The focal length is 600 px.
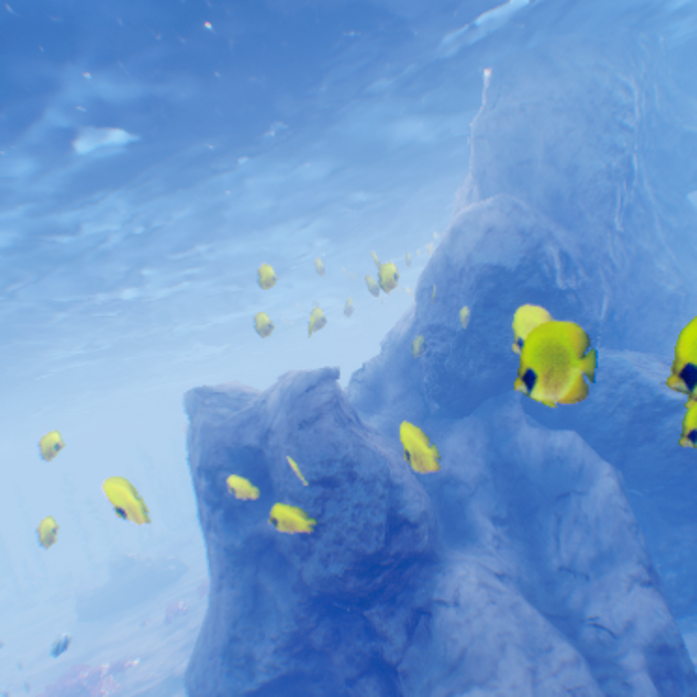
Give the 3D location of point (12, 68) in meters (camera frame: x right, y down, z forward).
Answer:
(-5.47, -4.60, 10.40)

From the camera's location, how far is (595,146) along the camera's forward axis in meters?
14.1

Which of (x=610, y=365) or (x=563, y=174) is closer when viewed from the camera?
(x=610, y=365)

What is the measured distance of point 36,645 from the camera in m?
28.0

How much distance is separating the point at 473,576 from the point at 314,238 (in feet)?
65.7

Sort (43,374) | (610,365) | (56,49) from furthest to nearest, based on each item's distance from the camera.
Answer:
(43,374)
(610,365)
(56,49)

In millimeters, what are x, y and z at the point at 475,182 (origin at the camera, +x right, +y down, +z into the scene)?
(3502, -4511, 16102)

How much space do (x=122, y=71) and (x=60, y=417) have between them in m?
50.6

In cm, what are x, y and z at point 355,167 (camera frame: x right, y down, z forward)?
(33, -601, 2001)

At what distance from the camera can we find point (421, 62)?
14.6 m

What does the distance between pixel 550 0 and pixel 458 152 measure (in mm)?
8333

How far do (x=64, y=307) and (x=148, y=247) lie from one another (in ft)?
18.6

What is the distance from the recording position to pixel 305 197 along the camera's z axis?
21.2 m

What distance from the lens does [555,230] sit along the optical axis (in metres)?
12.6

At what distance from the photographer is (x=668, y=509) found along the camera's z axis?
38.9 feet

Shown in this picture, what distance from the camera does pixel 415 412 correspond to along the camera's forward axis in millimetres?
12376

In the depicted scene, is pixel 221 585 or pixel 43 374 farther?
pixel 43 374

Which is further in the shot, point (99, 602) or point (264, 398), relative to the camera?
point (99, 602)

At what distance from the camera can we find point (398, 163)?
2106 centimetres

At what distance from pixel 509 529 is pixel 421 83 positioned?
11.4 metres

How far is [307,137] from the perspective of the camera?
1659cm

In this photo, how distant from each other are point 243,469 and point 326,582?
2473mm

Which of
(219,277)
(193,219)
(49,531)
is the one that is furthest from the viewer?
(219,277)
